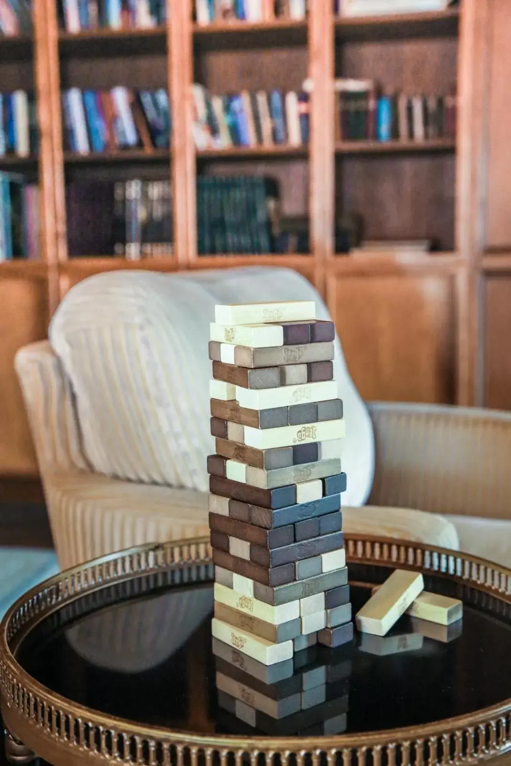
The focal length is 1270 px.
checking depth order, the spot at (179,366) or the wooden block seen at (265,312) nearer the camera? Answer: wooden block seen at (265,312)
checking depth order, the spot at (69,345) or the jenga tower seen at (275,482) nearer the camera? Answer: jenga tower seen at (275,482)
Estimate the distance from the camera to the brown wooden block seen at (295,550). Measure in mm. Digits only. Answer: 936
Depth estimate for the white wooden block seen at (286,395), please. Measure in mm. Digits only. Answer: 932
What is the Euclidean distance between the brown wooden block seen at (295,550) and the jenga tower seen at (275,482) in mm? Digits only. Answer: 54
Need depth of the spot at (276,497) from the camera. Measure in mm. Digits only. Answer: 924
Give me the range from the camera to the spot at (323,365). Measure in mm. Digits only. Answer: 956
